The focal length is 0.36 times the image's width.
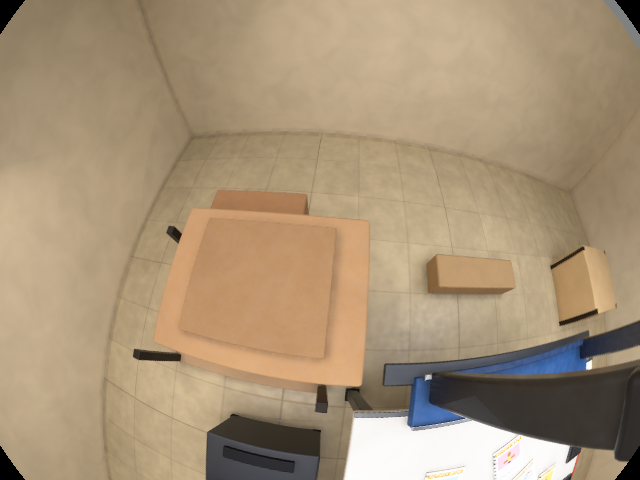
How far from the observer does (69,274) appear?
1.053 metres

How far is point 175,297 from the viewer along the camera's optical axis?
2.766 ft

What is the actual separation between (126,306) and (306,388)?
185.0 cm

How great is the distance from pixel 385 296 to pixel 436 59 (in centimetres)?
224.0

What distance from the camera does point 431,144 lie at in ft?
8.070

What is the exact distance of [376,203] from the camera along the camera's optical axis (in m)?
2.084

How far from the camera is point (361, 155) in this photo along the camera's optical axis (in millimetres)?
2381

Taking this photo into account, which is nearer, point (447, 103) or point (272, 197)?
point (272, 197)

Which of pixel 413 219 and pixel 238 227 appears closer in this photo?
pixel 238 227

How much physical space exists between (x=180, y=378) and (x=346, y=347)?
153.6 cm

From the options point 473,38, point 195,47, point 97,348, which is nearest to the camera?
point 473,38

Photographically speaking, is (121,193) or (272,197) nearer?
(272,197)

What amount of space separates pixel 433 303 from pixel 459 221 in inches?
36.03

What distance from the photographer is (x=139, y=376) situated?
1321mm

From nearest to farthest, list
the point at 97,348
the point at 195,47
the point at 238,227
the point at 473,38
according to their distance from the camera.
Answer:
1. the point at 238,227
2. the point at 473,38
3. the point at 97,348
4. the point at 195,47

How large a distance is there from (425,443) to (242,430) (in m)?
1.050

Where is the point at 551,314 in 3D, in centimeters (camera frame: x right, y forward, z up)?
(252.8, 148.4, -81.4)

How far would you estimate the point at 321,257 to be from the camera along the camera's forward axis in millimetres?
907

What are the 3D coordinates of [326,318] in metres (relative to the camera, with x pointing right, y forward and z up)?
(0.024, 0.798, -0.285)

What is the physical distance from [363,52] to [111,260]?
122.65 inches

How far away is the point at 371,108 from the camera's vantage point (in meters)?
2.176

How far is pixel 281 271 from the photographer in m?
0.881

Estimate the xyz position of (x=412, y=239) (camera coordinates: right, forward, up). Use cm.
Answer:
(81.6, 191.1, 0.4)
